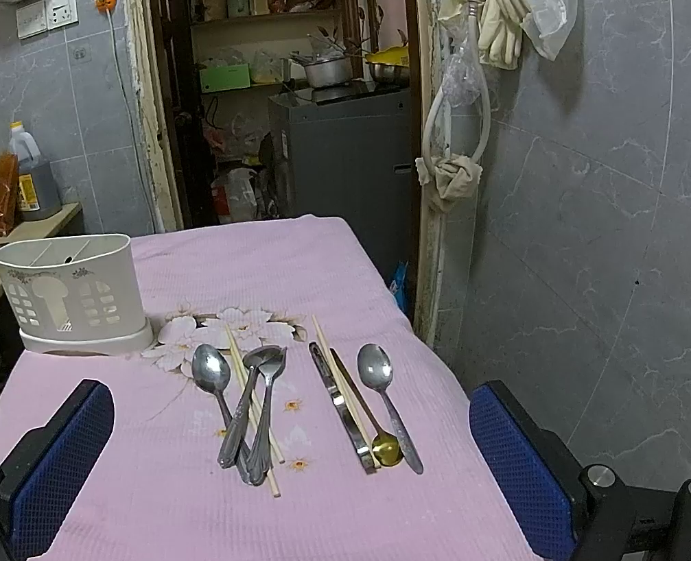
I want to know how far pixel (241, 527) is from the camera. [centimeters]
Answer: 26 centimeters.
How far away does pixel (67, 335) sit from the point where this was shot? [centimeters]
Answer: The depth is 41 centimeters.
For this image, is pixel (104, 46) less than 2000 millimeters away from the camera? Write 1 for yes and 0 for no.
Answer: 1
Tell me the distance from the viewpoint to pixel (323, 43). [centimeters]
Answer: 197 centimeters.
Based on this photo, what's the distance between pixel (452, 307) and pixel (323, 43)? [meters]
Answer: Straight line: 1.55 meters.
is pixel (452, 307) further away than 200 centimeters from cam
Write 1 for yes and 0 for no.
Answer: 0
